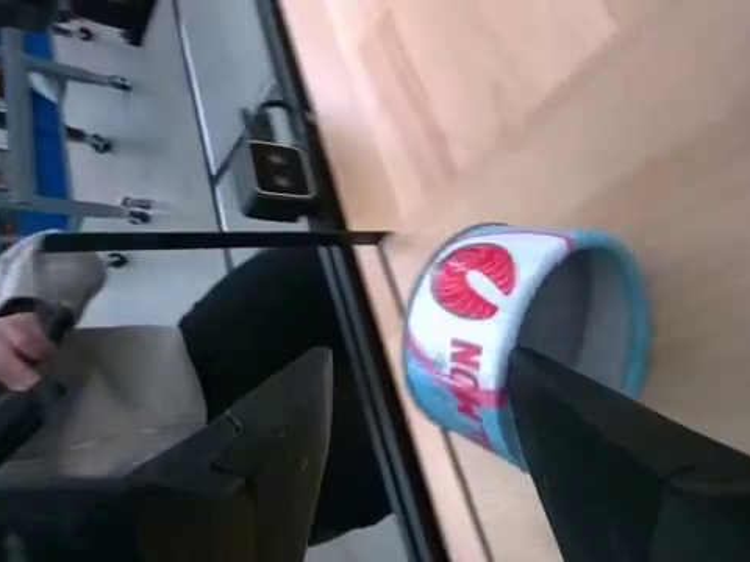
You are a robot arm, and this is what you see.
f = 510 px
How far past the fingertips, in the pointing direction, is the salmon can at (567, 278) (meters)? 0.040 m.
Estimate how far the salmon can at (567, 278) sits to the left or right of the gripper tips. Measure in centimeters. Right: 4.4 cm.
